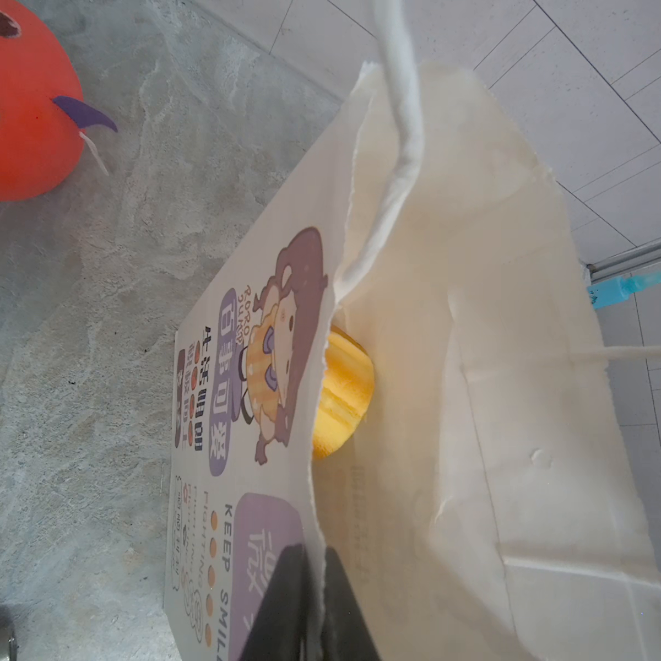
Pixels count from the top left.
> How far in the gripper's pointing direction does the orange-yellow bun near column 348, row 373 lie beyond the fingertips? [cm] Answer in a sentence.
Along where the gripper points, the separation between its tips and the orange-yellow bun near column 348, row 373 is 15.7 cm.
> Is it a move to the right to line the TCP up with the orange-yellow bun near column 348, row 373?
Yes
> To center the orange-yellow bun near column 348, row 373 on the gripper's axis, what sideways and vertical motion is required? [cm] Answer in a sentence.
To line the gripper up with the orange-yellow bun near column 348, row 373 in its own frame, it should move 3.0 cm to the right and 4.0 cm down.
